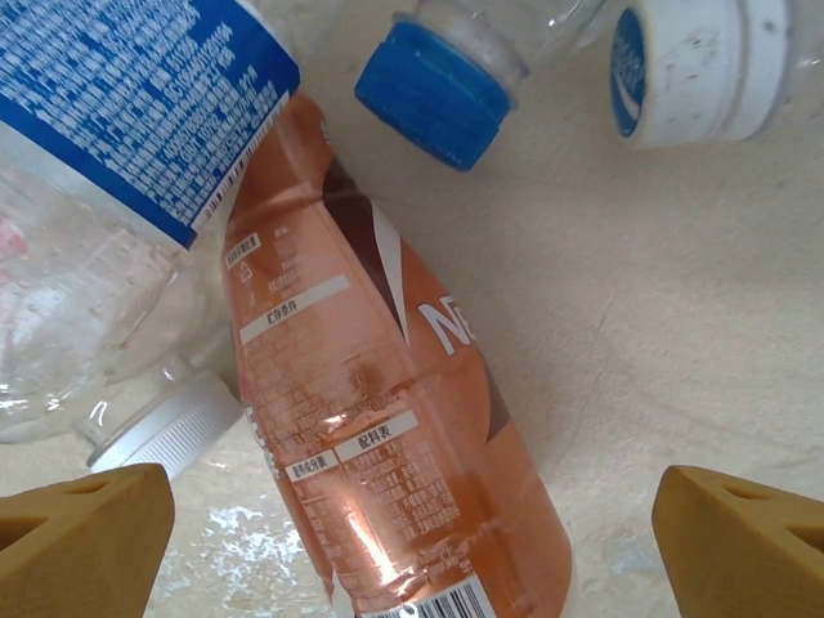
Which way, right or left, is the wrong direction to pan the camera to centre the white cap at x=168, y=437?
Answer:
right
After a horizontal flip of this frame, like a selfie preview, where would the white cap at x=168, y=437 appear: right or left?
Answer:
right
